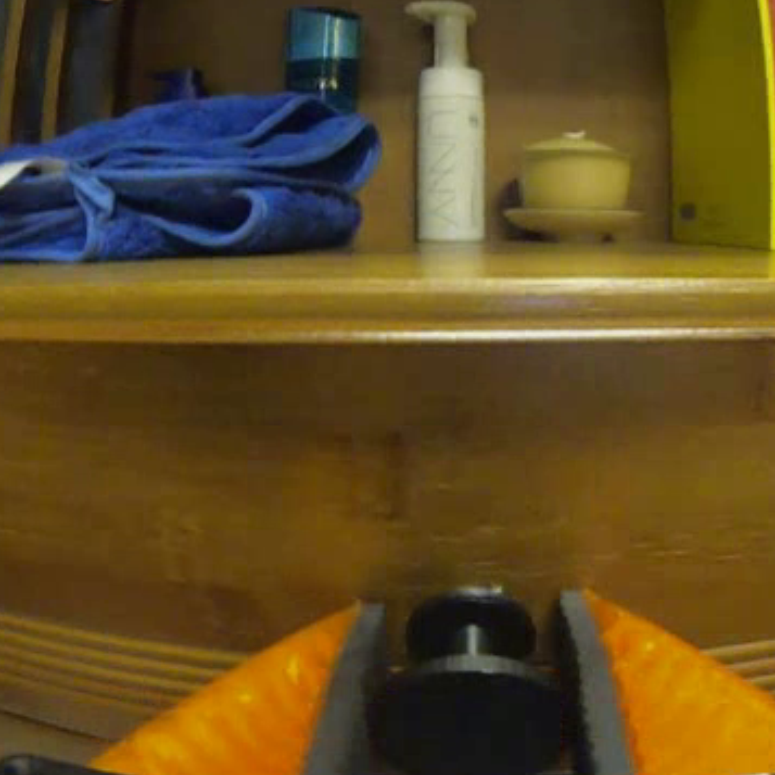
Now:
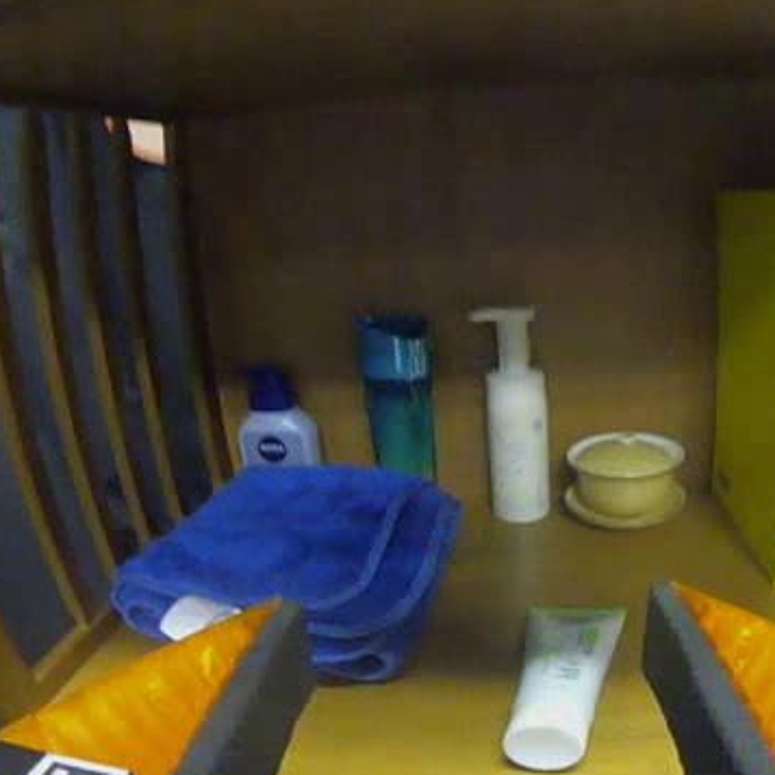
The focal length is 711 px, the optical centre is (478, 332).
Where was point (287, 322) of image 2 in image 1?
[217, 43]
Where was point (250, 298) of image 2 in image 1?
[166, 27]
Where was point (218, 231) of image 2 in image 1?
out of view
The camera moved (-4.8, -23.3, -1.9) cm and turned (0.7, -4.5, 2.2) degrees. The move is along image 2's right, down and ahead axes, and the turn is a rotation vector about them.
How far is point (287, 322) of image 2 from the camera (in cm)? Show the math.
Same point in image 1: (217, 43)
Lens distortion: too large to triangulate
Estimated depth ≈ 52.0 cm
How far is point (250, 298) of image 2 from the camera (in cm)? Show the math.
Same point in image 1: (166, 27)
Lens distortion: too large to triangulate
Estimated depth ≈ 51.7 cm
